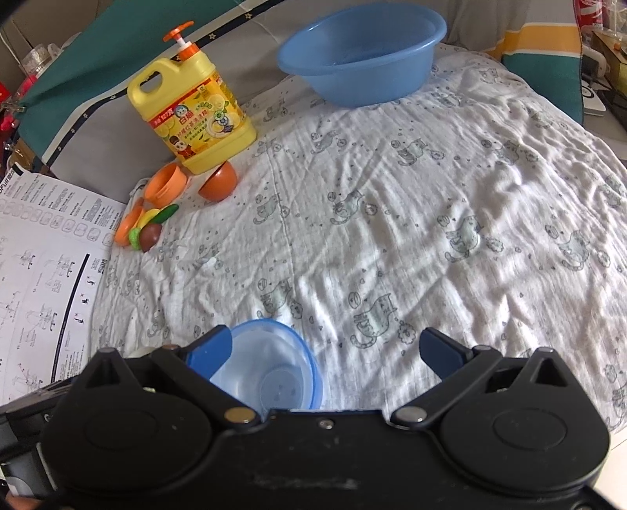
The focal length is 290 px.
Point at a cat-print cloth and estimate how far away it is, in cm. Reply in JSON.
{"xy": [460, 208], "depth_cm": 24.9}
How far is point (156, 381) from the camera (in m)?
0.076
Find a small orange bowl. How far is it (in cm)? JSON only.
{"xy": [220, 184], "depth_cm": 38.1}
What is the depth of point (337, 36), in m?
0.438
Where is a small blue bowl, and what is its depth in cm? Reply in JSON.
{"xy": [360, 64], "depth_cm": 29.9}
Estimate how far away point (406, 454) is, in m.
0.045
